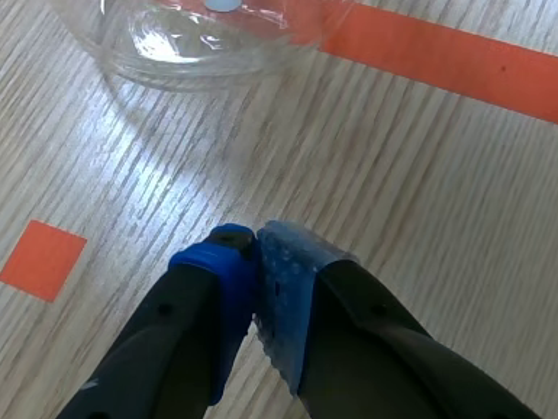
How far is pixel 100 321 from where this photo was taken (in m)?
0.144

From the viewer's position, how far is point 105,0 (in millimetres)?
184

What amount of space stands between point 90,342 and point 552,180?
0.399ft

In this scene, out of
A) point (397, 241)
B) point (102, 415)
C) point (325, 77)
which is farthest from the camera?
point (325, 77)

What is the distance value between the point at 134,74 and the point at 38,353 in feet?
0.283

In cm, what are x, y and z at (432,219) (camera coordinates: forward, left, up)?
(14.6, -3.7, -0.3)

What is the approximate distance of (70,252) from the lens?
0.498ft

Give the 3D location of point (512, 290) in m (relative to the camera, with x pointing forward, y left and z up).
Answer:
(0.137, -0.053, -0.019)

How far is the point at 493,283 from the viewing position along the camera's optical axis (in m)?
0.138

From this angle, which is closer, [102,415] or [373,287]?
[102,415]

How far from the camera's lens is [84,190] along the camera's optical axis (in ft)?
0.522

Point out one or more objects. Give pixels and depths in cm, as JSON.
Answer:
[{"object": "small orange square", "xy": [41, 258], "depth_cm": 15.2}]

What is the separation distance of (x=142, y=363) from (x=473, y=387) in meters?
0.042

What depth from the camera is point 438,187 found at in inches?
5.85

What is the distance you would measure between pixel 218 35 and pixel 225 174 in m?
0.047

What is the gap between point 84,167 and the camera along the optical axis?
162mm

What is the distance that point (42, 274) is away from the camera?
0.493 feet

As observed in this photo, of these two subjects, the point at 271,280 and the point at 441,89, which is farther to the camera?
the point at 441,89
